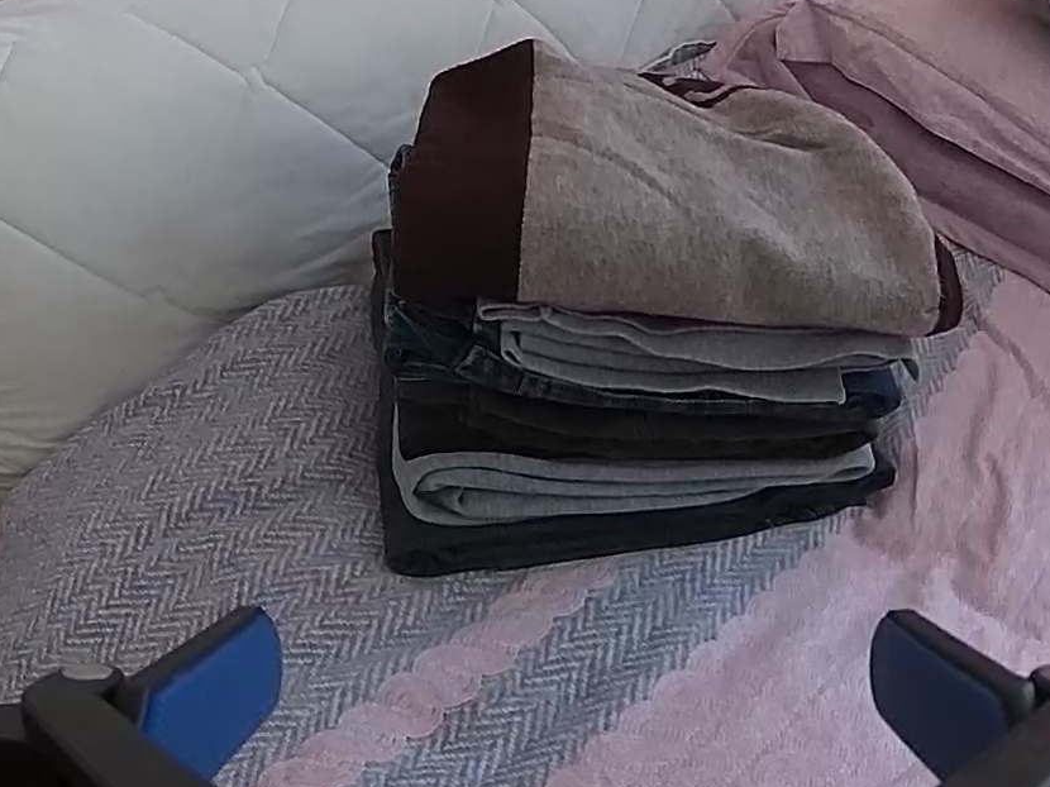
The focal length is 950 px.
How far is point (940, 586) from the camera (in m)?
0.560
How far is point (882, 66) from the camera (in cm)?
79.0
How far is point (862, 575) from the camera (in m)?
0.558
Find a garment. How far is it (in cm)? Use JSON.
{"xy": [543, 182], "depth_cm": 44.7}
